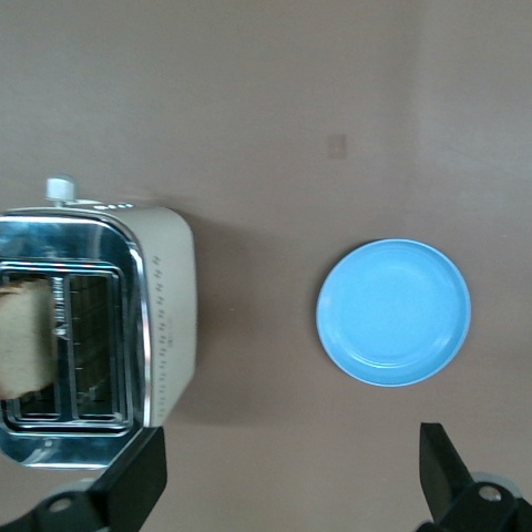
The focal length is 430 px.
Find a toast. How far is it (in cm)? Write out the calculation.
Location: (10, 345)
Edge pixels: (6, 284), (12, 398)
Size in pixels = √((12 − 6)² + (398 − 284)²) = 114 px
Real size ≈ 9.7 cm
Depth = focal length × real size / size in pixels = 430 × 9.7 / 114 = 36.6 cm
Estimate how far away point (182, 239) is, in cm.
48.9
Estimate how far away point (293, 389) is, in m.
0.593
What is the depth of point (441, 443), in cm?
13.0
